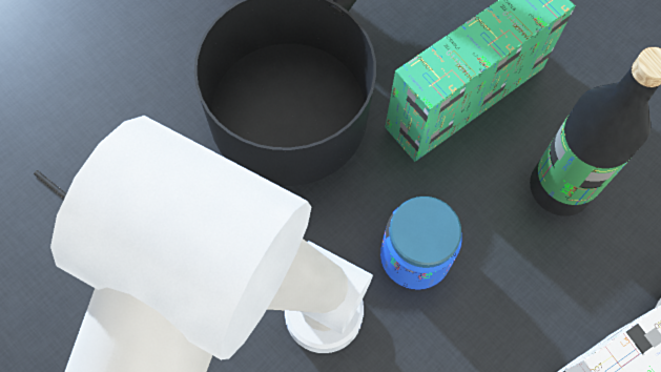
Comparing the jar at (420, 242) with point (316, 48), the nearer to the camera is the jar at (420, 242).
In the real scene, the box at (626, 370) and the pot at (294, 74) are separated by 20.4 inches, point to point.
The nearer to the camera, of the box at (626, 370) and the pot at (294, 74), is the box.
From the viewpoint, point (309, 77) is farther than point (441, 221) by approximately 6.4 inches.
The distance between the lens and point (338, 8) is 37.5 inches.
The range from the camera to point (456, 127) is 39.7 inches.
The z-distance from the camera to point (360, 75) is 40.0 inches.
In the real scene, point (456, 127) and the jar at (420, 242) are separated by 7.7 inches, point to point.
